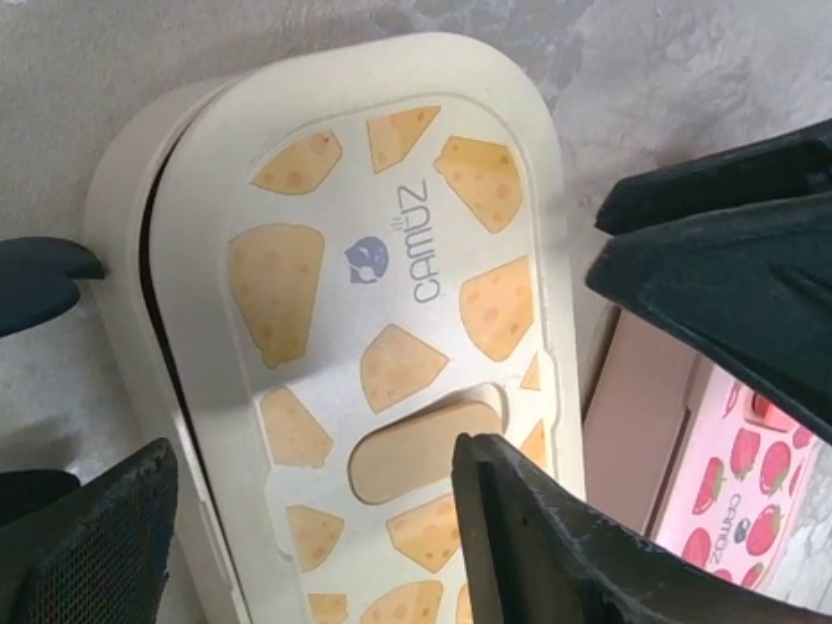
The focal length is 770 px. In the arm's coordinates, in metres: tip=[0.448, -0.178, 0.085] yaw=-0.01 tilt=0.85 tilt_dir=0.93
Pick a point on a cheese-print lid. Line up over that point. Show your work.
Cheese-print lid: at (361, 259)
Spot straight below the gripper: (279, 417)
Gap right in the image ≈ 0.018 m
Gap up in the image ≈ 0.033 m
Image right, in the arm's axes = (cos(yaw), sin(yaw)) = (cos(-0.01), sin(-0.01)) = (1.000, -0.010)
Image up, in the arm's axes = (-sin(yaw), cos(yaw)) = (0.010, 1.000)
Move = gap right × image right + gap up × image up = 0.018 × (1.000, -0.010) + 0.033 × (0.010, 1.000) = (0.018, 0.033) m
New position = tip + move = (0.448, -0.178) + (0.018, 0.033) = (0.466, -0.145) m
Distance to move = √(0.018² + 0.033²) = 0.038 m
Lined up before moving (within 0.02 m)? 0.038 ≥ 0.02, so no
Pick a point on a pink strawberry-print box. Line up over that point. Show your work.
Pink strawberry-print box: at (741, 468)
Spot straight below the gripper: (279, 417)
Gap right in the image ≈ 0.193 m
Gap up in the image ≈ -0.055 m
Image right, in the arm's axes = (cos(yaw), sin(yaw)) = (cos(-0.01), sin(-0.01)) = (1.000, -0.010)
Image up, in the arm's axes = (-sin(yaw), cos(yaw)) = (0.010, 1.000)
Move = gap right × image right + gap up × image up = 0.193 × (1.000, -0.010) + (-0.055) × (0.010, 1.000) = (0.192, -0.057) m
New position = tip + move = (0.448, -0.178) + (0.192, -0.057) = (0.640, -0.235) m
Distance to move = √(0.192² + (-0.057)²) = 0.200 m
Lined up before moving (within 0.02 m)? 0.200 ≥ 0.02, so no
